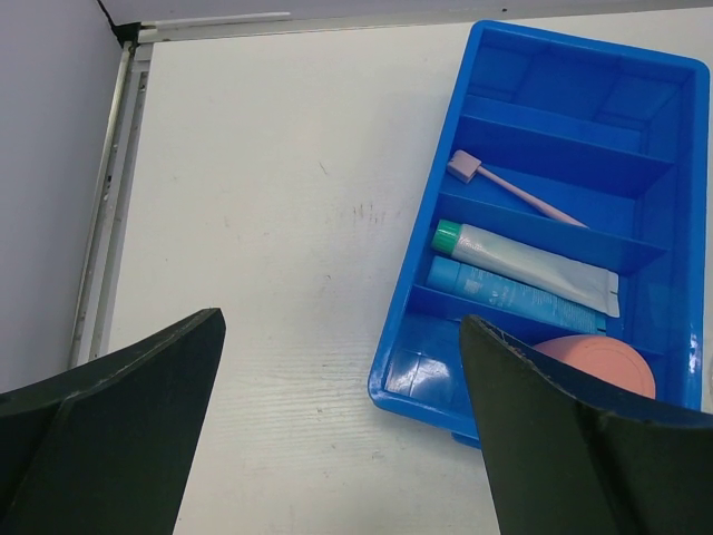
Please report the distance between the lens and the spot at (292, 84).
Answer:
47.4 centimetres.
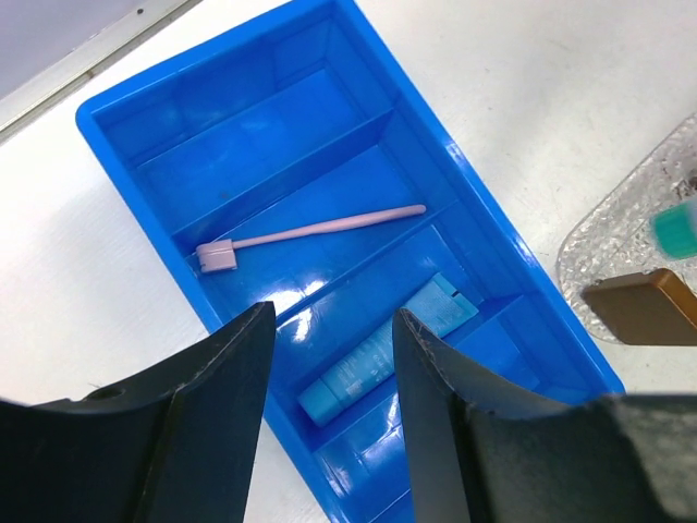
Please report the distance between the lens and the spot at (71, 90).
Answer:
34.5 centimetres.
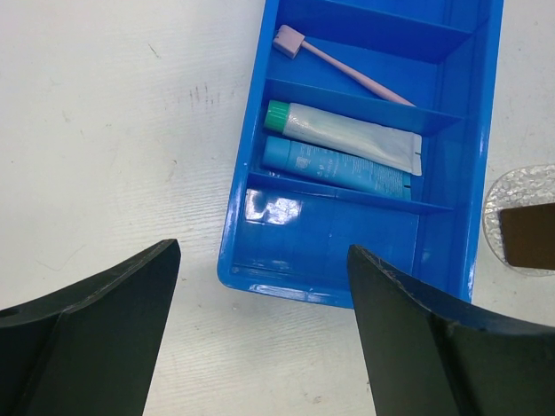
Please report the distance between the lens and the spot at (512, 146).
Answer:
38.1 centimetres.
